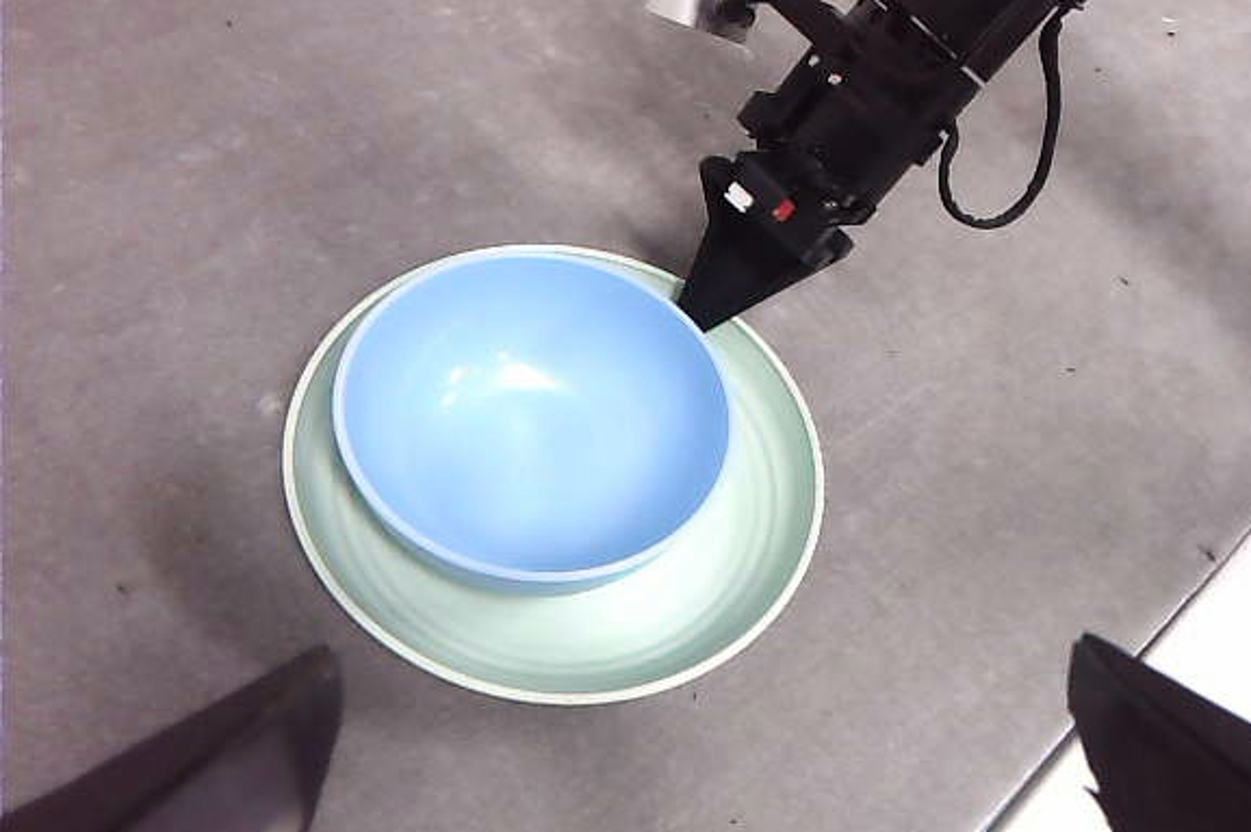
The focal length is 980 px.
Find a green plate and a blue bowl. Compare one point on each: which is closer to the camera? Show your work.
Green plate: at (629, 638), depth ≈ 35.8 cm
Blue bowl: at (532, 430), depth ≈ 40.0 cm
Comparison: 35.8 < 40.0
Answer: green plate
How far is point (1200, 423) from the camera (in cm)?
48.9
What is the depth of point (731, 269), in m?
0.404
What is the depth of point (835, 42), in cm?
35.7
